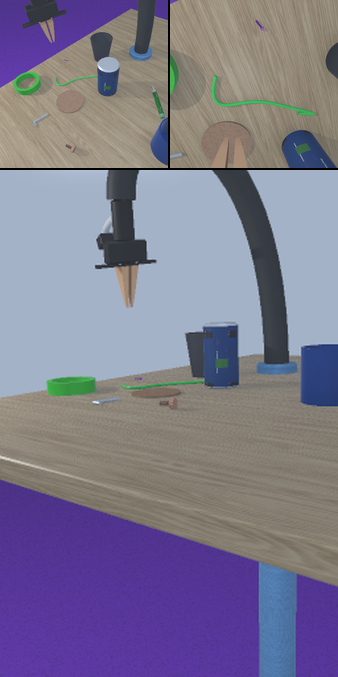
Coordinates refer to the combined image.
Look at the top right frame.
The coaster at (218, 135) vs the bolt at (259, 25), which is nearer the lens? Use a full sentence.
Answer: In the comparison between the coaster at (218, 135) and the bolt at (259, 25), the closer to the camera is the bolt.
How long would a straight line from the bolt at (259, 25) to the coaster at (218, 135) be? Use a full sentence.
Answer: The bolt at (259, 25) and the coaster at (218, 135) sit about 0.199 m from each other.
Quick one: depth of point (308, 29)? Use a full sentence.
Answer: From the lens, point (308, 29) is about 0.282 m away.
